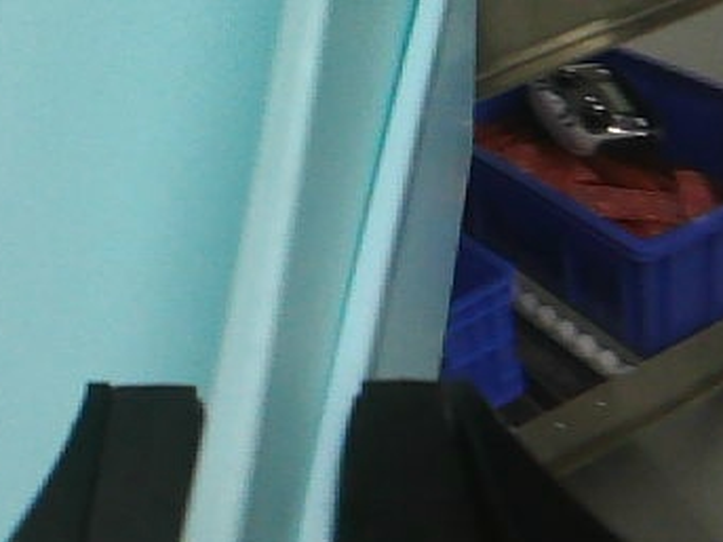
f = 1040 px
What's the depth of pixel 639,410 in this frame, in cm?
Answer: Estimated at 130.3 centimeters.
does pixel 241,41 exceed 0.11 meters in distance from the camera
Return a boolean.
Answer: True
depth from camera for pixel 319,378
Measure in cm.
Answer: Estimated at 12.8 centimeters.
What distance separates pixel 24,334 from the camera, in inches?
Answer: Roughly 8.5 inches from the viewpoint.
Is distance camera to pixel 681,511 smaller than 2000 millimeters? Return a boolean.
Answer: True
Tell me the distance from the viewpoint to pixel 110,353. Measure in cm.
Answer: I'd estimate 21.2 centimeters.
